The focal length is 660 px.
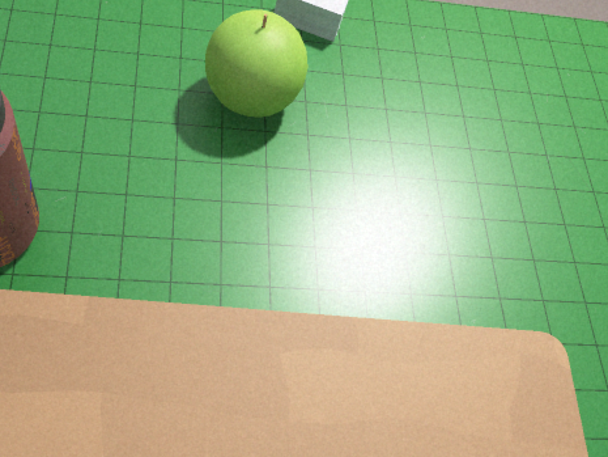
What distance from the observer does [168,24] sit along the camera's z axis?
541 millimetres

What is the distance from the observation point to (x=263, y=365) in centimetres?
40.5

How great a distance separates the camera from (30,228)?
0.402 m

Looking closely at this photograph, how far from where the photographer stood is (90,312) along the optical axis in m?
0.400

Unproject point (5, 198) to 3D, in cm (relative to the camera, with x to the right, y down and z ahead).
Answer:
(-16.3, -1.7, 35.7)

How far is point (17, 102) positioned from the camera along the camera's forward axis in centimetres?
47.1

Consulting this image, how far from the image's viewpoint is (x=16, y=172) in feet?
1.174

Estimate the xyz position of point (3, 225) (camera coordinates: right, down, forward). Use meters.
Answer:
(-0.171, -0.002, 0.370)

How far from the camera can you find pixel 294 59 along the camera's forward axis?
0.467m

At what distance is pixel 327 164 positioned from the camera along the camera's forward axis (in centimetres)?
49.9

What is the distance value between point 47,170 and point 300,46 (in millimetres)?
193

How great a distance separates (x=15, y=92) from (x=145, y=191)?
0.406ft

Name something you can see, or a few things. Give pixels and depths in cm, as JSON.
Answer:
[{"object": "block", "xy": [310, 8], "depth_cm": 54.9}]
